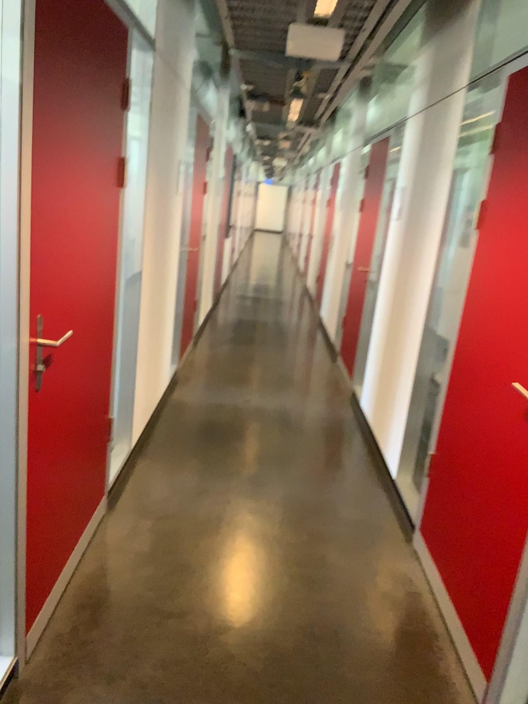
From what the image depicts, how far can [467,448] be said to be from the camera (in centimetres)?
232

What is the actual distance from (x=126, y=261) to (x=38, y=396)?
1.00 metres

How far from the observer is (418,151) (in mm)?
3758

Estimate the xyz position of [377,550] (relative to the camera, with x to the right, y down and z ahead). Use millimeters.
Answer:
(528, 955, 2736)

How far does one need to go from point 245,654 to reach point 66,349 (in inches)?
47.5

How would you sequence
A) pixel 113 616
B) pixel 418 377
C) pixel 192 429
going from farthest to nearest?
pixel 192 429 > pixel 418 377 > pixel 113 616

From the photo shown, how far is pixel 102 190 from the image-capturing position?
81.7 inches

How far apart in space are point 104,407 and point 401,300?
2014 millimetres

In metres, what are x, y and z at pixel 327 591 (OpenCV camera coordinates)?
(0.26, 1.01, 2.40)

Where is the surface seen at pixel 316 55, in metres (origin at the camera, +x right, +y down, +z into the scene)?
(0.28, -1.54, 3.13)

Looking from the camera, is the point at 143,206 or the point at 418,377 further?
the point at 418,377

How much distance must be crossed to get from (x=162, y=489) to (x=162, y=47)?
2.25m

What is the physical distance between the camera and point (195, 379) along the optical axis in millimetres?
4844

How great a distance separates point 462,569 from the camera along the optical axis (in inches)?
87.8

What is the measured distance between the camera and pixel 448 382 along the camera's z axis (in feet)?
8.67

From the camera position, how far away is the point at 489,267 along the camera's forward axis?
7.38 ft

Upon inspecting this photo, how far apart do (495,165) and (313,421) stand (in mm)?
2388

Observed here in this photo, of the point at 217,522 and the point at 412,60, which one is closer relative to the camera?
the point at 217,522

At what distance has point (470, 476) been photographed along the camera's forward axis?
2248mm

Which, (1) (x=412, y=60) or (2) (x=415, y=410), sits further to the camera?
(1) (x=412, y=60)

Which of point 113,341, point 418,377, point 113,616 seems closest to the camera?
point 113,616

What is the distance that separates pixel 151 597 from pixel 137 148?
1857 millimetres

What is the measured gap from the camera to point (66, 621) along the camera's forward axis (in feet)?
6.84
